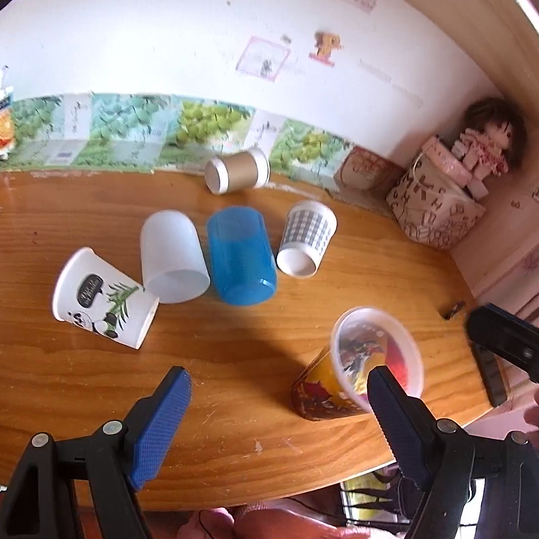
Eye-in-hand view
Would nudging the camera rightward bring the doll closer to the middle of the view?
Yes

If someone pokes the left side of the checked cup at (306, 238) from the camera's perspective, does it slide closer or farther with respect to the white frosted cup at (174, 257)?
Farther

If I put my fingers on the right side of the doll, from the camera's view, are they between the doll and the blue cup at (240, 257)?
No

To stack the white frosted cup at (174, 257) on top of the checked cup at (306, 238), which way across the picture must the white frosted cup at (174, 257) be moved, left or right?
Right

If this picture were rotated 90 degrees counterclockwise, which of the checked cup at (306, 238) or the doll would be further left?
The doll

An instruction says 'move ___ from the panda cup at (104, 297) to reach the blue cup at (240, 257)' in the camera's view. Which word would make it wrong, left or right?
Left

